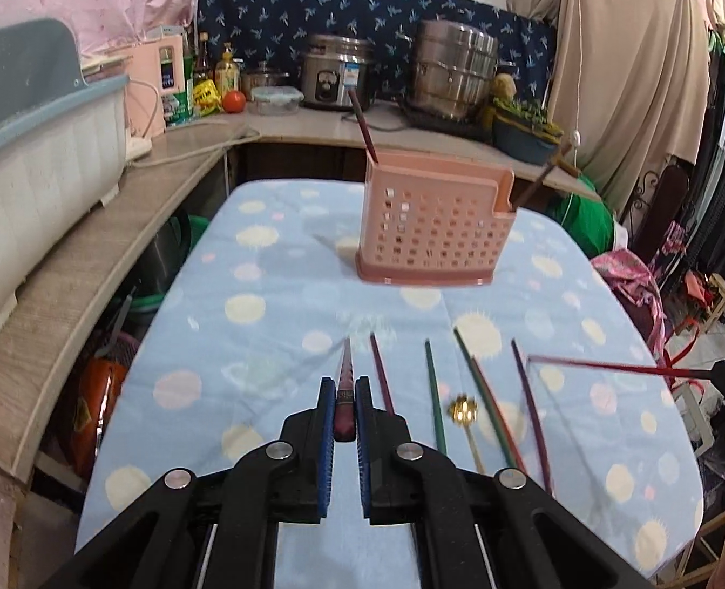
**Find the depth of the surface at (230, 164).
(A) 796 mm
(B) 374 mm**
A

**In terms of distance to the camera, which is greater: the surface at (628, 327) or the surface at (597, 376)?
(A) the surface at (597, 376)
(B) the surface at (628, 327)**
B

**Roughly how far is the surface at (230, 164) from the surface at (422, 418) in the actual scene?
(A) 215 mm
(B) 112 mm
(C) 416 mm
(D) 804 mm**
D

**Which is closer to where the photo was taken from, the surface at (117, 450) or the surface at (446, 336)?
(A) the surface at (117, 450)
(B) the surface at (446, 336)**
A

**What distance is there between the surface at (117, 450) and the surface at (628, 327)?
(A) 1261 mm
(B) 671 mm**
B

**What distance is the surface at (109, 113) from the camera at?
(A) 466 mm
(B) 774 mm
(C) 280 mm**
C

